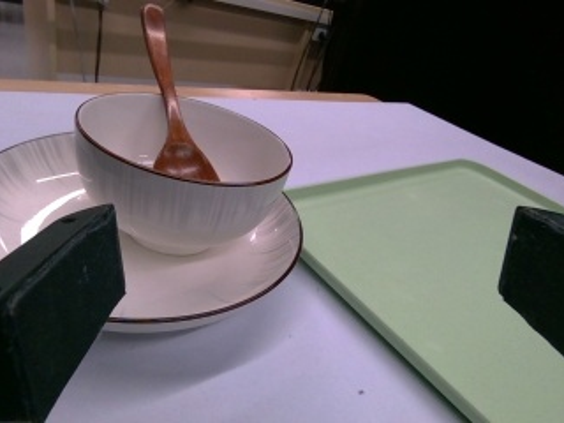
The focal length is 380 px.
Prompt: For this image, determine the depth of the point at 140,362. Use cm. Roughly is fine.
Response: 17

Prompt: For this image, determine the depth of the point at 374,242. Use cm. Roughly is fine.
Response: 30

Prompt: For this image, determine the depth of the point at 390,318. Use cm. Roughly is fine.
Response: 23

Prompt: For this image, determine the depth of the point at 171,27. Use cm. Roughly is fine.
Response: 148

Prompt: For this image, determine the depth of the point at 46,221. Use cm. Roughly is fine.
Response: 22

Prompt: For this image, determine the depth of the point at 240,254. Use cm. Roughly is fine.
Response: 24

